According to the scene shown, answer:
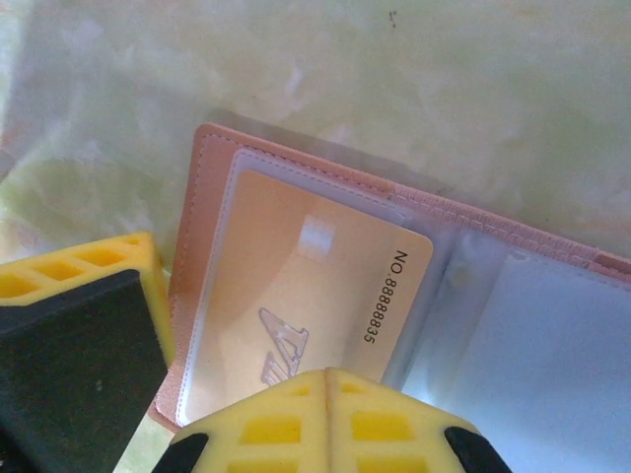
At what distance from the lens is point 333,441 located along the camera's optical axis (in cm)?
6.1

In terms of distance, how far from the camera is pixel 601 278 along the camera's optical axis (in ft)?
0.264

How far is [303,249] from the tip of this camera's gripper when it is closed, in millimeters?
34

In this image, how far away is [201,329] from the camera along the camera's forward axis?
12.0cm

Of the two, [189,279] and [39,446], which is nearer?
[39,446]

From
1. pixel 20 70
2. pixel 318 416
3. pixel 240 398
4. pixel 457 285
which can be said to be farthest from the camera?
pixel 20 70

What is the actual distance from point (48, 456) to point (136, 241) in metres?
0.056

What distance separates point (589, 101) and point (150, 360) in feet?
0.386

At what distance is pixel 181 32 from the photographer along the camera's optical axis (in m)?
0.112

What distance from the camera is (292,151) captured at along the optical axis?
10.2 centimetres

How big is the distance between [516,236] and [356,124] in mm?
46

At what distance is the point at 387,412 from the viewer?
0.071 metres

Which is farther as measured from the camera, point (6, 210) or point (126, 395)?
point (6, 210)

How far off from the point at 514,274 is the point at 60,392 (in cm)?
9.9

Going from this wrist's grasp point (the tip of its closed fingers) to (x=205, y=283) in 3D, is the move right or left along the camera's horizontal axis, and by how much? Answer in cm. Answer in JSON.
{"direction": "left", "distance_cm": 3.6}

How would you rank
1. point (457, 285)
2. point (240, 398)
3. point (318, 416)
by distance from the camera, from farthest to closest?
1. point (240, 398)
2. point (457, 285)
3. point (318, 416)

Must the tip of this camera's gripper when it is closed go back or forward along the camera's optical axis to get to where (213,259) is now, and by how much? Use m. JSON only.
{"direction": "forward", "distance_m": 0.022}

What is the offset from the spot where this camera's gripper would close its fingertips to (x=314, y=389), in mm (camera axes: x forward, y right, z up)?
(-14, -3, 5)

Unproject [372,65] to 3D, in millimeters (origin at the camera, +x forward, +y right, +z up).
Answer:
(93, 13, 42)

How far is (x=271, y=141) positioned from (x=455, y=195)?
0.051 m

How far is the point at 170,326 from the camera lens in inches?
4.13

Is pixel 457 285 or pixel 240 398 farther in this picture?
pixel 240 398

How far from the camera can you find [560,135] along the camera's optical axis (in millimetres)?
80

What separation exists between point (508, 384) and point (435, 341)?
0.019 meters

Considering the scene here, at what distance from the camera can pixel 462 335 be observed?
0.093 meters

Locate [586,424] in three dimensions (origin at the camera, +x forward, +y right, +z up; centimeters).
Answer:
(8.4, 6.0, -4.2)

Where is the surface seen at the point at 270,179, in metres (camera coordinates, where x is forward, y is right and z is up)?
(0.101, -0.012, 0.015)
